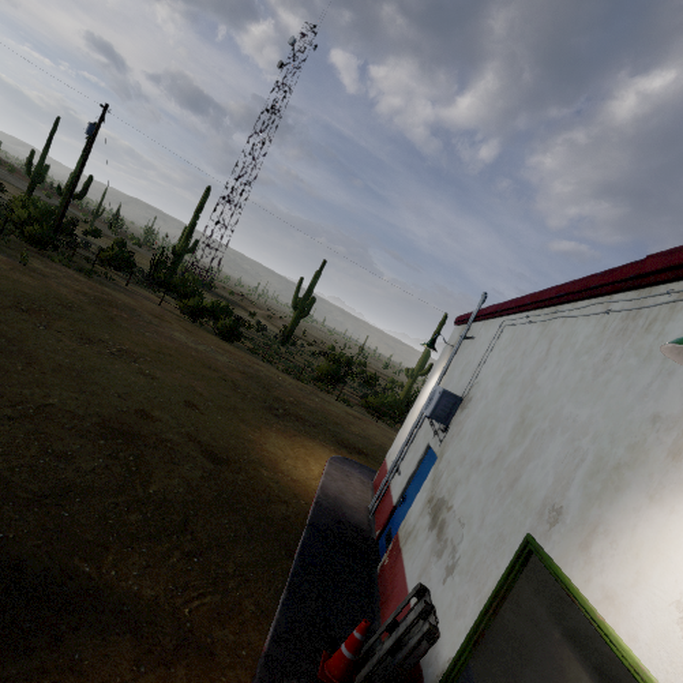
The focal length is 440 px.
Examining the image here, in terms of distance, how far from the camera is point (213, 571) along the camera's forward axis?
506cm

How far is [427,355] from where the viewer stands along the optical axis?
43792mm

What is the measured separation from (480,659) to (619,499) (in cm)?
174

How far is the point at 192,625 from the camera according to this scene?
13.5 ft

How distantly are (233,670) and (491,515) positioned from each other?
115 inches

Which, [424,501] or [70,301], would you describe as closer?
[424,501]

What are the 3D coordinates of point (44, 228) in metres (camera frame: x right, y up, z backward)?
(-16.13, 5.99, -23.53)

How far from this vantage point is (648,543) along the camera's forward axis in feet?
7.91

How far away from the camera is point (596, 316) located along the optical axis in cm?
446

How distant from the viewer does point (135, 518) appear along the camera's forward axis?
5.32 m

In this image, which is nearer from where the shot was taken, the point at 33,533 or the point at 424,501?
the point at 33,533

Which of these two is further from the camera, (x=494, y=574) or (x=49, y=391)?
(x=49, y=391)

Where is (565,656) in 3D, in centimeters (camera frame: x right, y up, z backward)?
(136, -194, -257)

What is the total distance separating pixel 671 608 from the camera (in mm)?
2078

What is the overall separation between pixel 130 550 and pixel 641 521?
4.92 metres

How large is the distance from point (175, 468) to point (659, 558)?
6711mm

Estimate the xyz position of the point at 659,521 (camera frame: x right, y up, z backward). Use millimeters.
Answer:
(1760, -1014, -2427)

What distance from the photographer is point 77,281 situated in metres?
20.2

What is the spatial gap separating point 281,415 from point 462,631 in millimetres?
11070

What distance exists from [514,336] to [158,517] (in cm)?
567

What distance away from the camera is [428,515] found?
6.05 meters

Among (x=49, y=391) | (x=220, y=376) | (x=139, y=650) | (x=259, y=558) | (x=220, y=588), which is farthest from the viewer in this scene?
(x=220, y=376)

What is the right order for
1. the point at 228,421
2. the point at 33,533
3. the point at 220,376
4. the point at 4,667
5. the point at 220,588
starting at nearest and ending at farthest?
the point at 4,667 < the point at 33,533 < the point at 220,588 < the point at 228,421 < the point at 220,376
